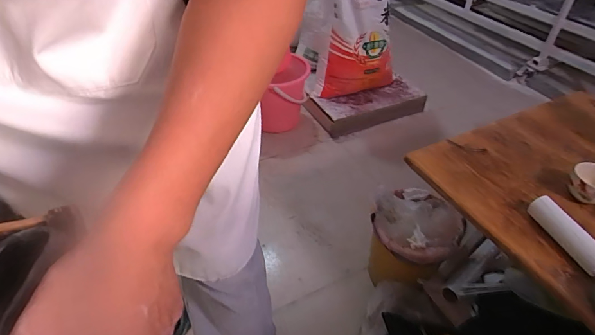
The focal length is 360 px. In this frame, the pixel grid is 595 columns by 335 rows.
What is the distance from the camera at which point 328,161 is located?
152.8cm

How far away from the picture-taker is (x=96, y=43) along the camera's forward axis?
350 mm

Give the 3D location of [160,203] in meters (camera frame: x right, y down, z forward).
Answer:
(-0.092, 0.024, 0.250)

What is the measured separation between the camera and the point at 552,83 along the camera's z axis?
1.798 meters

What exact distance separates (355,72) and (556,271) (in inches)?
46.99

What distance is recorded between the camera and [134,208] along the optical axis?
0.242 meters

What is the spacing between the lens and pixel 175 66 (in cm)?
28.7

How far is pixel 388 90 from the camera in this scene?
1.764m

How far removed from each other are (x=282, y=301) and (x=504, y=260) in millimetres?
604

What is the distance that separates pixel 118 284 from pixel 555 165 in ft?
2.418

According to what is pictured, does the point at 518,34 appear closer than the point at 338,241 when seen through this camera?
No

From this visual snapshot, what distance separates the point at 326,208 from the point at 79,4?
1.084 meters

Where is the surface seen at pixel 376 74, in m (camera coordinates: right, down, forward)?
(0.348, -0.407, 1.574)

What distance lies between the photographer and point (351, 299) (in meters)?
1.030

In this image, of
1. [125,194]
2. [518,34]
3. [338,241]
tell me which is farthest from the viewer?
[518,34]

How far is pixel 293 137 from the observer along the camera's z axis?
1635 millimetres

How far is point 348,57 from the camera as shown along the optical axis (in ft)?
5.075

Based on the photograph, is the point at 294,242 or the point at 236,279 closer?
the point at 236,279

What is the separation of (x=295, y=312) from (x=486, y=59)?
201.9 centimetres

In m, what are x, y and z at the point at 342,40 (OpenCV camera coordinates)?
(0.194, -0.539, 1.534)

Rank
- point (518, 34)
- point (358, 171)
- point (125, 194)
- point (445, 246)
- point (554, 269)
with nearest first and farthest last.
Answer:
1. point (125, 194)
2. point (554, 269)
3. point (445, 246)
4. point (358, 171)
5. point (518, 34)

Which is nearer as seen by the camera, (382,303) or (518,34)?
(382,303)

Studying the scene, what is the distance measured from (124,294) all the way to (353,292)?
895 mm
